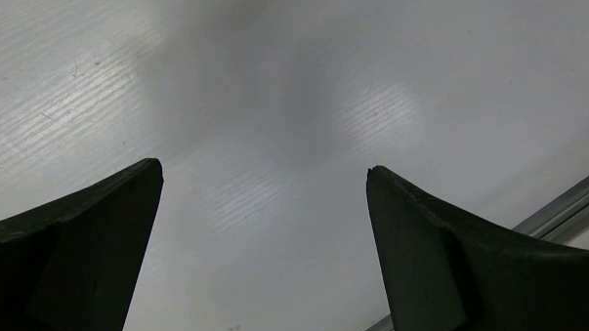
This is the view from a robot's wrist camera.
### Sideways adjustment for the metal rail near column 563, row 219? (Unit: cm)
right: 29.0 cm

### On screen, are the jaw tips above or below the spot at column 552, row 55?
below

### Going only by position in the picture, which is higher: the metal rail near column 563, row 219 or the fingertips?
the fingertips

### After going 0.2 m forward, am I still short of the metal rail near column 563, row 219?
no

